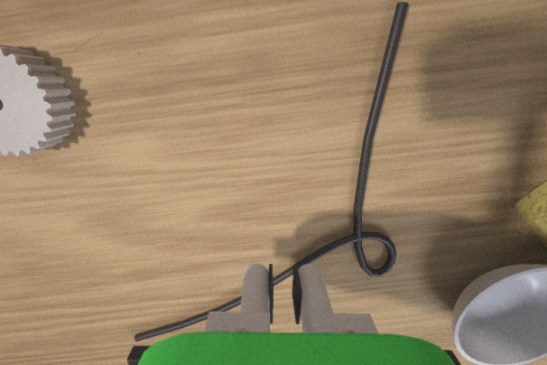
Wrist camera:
(1) Tell the distance of the fingers tips to the gear at (22,98).
Solution: 15.9 centimetres
(2) Along the gripper's forward direction, how far do the fingertips have left to the bowl at (503,316)?
Solution: 5.4 centimetres
(3) alignment move for the bowl at (503,316)?
Solution: right: 18.6 centimetres and down: 8.5 centimetres
(4) What's the offset between my fingertips and point (513,79), per axis of my own frame?
Solution: right: 13.2 centimetres, up: 9.3 centimetres and forward: 6.2 centimetres
